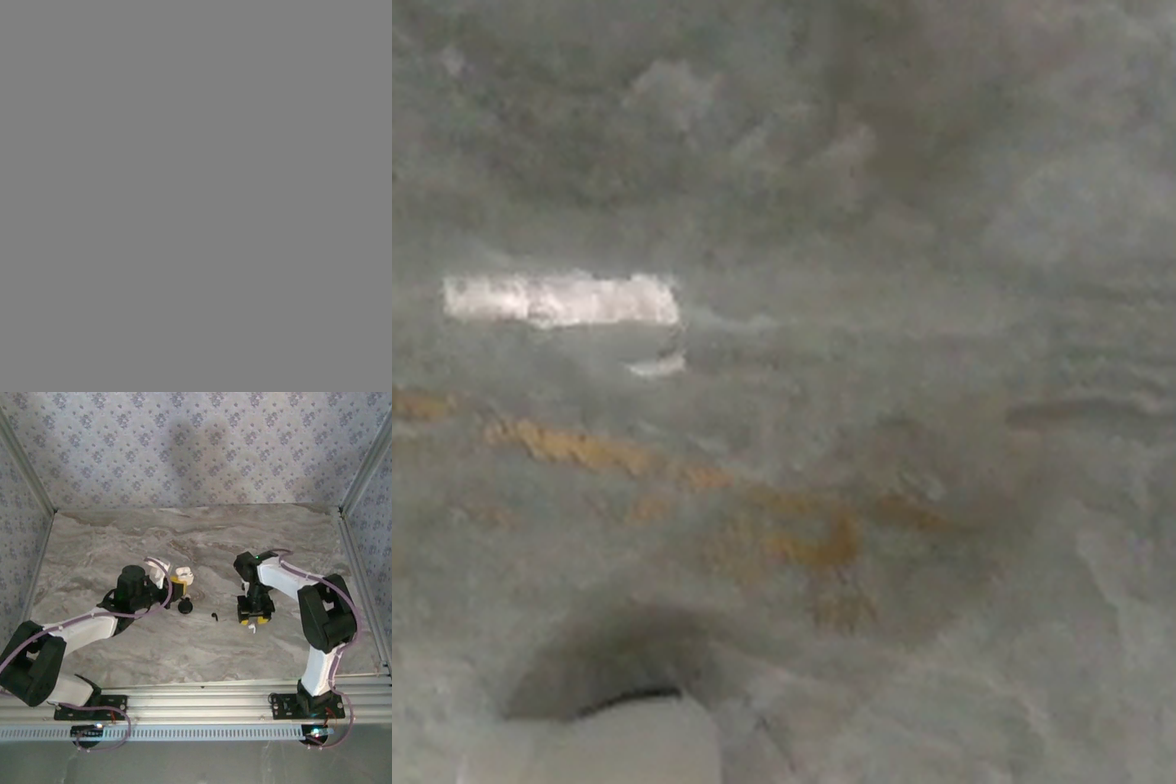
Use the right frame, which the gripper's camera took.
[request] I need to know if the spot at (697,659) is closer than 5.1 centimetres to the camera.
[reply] No
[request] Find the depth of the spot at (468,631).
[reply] 10.2 centimetres
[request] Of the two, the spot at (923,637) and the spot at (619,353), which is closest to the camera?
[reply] The spot at (619,353)
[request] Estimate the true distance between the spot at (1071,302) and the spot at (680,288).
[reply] 2.7 centimetres
